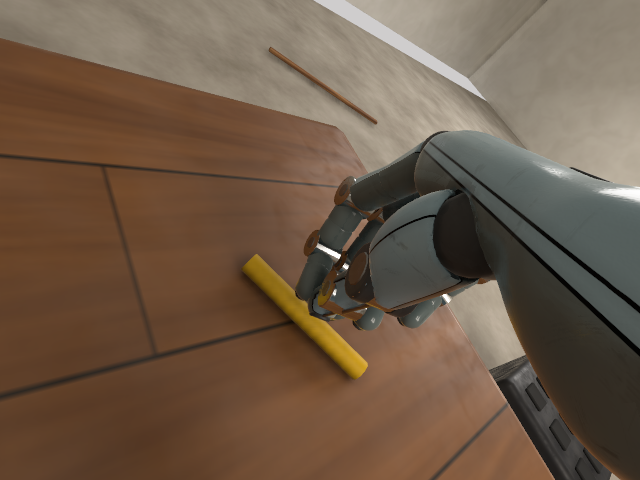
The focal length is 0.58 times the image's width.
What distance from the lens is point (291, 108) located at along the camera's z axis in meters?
2.16

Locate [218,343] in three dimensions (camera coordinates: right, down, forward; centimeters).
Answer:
(-5.4, 5.5, 20.4)

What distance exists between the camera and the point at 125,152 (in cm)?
24.1

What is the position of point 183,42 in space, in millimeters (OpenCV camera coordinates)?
(-671, -971, 1873)

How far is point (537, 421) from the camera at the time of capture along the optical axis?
4.137 ft

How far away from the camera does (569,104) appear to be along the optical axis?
6104mm

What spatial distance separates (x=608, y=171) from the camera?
18.992 feet

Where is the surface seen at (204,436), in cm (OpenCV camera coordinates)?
(-5.3, 9.0, 17.4)

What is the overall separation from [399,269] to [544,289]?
0.06m

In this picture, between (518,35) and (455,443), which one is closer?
(455,443)

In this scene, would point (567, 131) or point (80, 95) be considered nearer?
point (80, 95)

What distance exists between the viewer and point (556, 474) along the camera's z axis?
1.21 m

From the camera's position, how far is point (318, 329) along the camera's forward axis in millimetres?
237

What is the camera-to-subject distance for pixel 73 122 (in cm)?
23.0

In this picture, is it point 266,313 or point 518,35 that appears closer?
point 266,313

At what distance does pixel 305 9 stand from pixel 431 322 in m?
3.78

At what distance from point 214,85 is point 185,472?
190.9 cm

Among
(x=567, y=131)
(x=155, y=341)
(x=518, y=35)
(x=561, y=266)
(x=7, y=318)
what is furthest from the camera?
(x=518, y=35)

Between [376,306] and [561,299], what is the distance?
0.09m

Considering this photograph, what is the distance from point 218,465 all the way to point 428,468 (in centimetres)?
14.1

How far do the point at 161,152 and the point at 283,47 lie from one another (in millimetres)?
2670

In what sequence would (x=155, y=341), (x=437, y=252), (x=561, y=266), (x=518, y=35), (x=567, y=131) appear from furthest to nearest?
(x=518, y=35), (x=567, y=131), (x=155, y=341), (x=437, y=252), (x=561, y=266)

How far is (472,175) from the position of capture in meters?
0.10
